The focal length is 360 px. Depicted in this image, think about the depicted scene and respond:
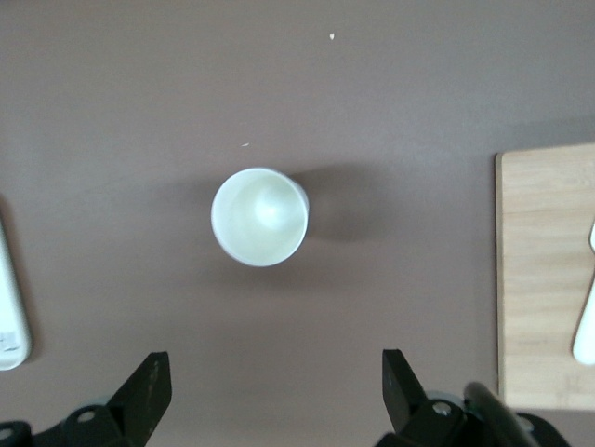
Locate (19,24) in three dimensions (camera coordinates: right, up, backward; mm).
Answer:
(-294, 209, -374)

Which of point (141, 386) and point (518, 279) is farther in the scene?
point (518, 279)

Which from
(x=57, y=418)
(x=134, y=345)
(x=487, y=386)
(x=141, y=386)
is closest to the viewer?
(x=141, y=386)

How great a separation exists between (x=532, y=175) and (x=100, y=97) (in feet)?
1.381

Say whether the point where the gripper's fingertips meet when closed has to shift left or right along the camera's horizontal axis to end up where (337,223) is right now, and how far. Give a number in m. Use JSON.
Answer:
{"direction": "right", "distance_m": 0.048}

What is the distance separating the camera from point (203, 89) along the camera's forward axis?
0.354 metres

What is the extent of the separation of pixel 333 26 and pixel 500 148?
0.609 feet

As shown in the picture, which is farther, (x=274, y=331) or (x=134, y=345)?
(x=134, y=345)

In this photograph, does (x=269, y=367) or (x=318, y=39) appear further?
(x=269, y=367)

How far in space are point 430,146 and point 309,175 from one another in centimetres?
11.5

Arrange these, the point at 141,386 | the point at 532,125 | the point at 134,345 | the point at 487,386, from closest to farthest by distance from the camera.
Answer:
the point at 141,386, the point at 532,125, the point at 487,386, the point at 134,345

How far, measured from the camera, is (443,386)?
35.8 centimetres

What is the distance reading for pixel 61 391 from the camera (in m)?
0.440

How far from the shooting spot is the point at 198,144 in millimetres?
363

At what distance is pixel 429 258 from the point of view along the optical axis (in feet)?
1.121

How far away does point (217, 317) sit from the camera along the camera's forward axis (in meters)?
0.389

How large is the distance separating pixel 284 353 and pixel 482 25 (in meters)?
0.360

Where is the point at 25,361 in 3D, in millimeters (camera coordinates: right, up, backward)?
(-340, -170, -443)

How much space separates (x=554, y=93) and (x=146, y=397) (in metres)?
0.367

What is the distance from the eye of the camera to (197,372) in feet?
1.323

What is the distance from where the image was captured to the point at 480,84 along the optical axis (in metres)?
0.312

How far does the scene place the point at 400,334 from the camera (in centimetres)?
35.8

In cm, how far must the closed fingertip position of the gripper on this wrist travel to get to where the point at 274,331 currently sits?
22.3

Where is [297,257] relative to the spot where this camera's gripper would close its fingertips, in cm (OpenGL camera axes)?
(0.9, 2.7, -20.0)

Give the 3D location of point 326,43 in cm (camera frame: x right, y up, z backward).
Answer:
(2.5, 16.6, -32.8)

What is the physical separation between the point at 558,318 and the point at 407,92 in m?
0.242

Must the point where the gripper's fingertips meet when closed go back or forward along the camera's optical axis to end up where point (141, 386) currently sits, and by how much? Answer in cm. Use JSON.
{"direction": "back", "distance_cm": 4.1}
